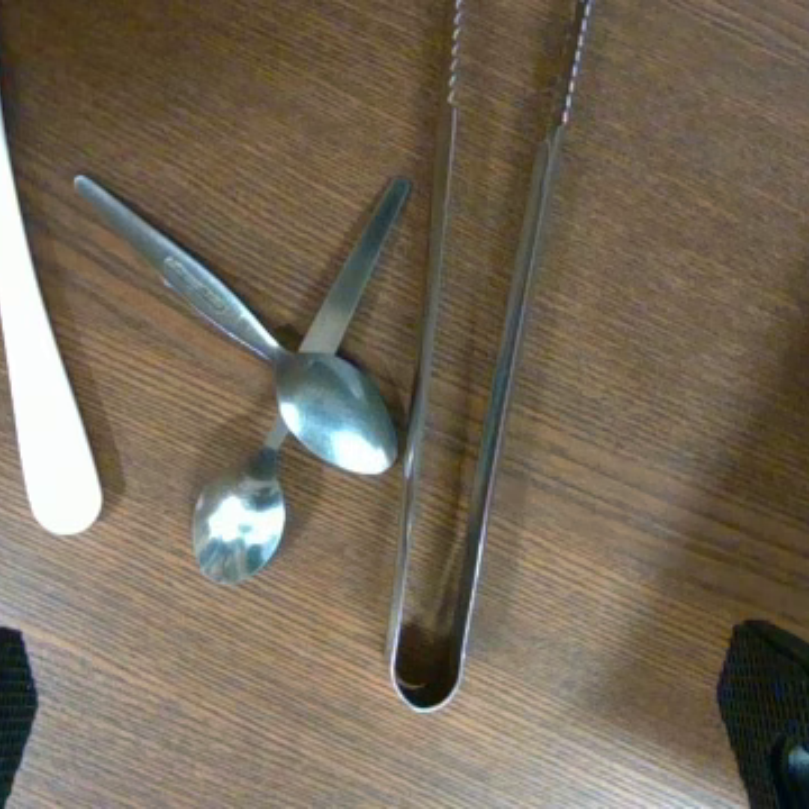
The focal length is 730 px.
Tell me how much farther the gripper must advance to line up with the long metal handle at pixel (187, 277). (in centimeters) Roughly is fine. Say it as you would aloud. fifteen centimetres
Tell me how much farther the gripper must advance to line up with the steel spoon at pixel (331, 403). (in centimeters) Roughly is fine. Say it as you would aloud. thirteen centimetres
Tell me how much farther the gripper must advance to line up with the slim metal utensil handle at pixel (428, 695). (in centimeters) Roughly is fine. Say it as you would aloud. ten centimetres
What's the vertical misalignment between the gripper heading and the slim metal utensil handle at pixel (428, 695), seen in the wrist cam in centimeters? Roughly is fine. Say it as you would aloud. eleven centimetres down
What side-to-side motion aligns the claw with the long metal handle at pixel (187, 277) in centimeters? Roughly is fine. Say it as you would aloud. six centimetres to the left
